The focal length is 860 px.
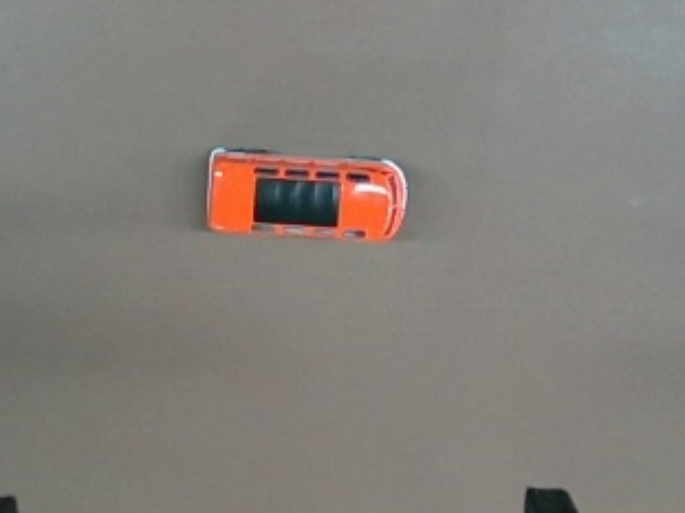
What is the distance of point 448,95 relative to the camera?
550 mm

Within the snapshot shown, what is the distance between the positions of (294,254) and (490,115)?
6.21 inches

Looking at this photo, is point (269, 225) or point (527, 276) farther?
point (527, 276)

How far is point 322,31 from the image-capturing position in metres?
0.539

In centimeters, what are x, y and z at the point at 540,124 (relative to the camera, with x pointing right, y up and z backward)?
(13.0, 8.7, -55.6)

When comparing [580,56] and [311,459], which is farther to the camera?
[311,459]

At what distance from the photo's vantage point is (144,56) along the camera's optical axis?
1.765 feet

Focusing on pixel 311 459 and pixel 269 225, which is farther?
pixel 311 459

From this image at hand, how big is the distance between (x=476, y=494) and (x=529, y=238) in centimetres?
18.3

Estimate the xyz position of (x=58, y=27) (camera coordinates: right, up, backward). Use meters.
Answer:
(-0.182, 0.146, -0.532)

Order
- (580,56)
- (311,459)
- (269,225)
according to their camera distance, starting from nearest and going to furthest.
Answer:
(269,225), (580,56), (311,459)

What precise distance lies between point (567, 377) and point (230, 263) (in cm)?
24.2

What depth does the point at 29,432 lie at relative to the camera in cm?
58.8

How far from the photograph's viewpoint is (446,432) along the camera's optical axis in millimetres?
598

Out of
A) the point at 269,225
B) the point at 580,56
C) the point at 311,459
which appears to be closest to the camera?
the point at 269,225

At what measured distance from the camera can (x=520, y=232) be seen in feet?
1.871

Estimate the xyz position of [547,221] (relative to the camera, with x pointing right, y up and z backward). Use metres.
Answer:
(0.136, 0.024, -0.569)

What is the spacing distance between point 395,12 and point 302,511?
345mm

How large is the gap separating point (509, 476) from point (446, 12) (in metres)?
0.320

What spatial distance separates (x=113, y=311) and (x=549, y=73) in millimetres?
328

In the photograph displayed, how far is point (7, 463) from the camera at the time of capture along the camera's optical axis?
1.942ft

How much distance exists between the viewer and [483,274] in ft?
1.888

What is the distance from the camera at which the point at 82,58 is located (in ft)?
1.761
